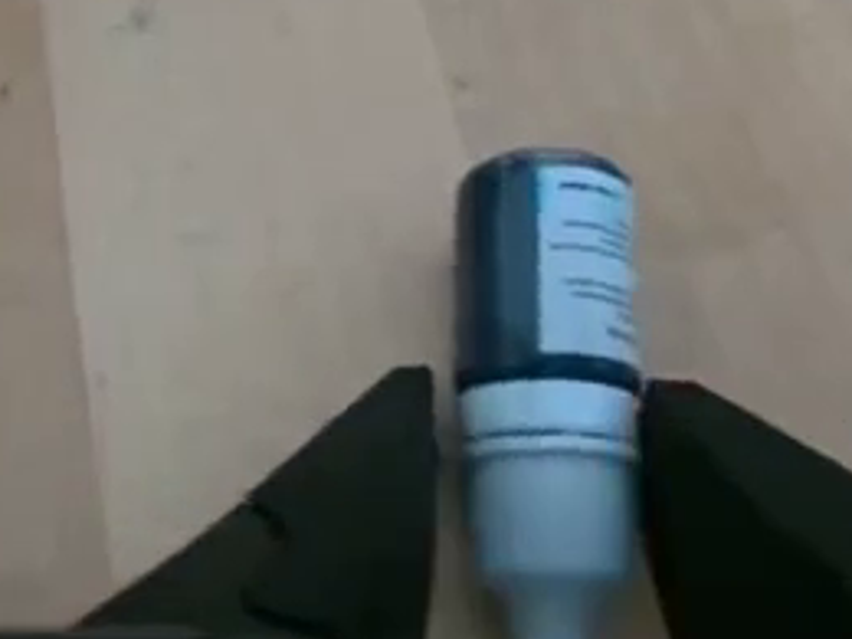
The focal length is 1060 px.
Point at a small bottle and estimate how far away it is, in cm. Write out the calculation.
Position in the image: (548, 345)
Edges: (460, 412), (637, 412)
Apparent size = 637 - 460 = 177 px
Physical size ≈ 1.7 cm
Depth = focal length × physical size / apparent size = 1060 × 1.7 / 177 = 10.2 cm
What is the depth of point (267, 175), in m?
0.12
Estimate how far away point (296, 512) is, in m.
0.07
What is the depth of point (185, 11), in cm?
12.8
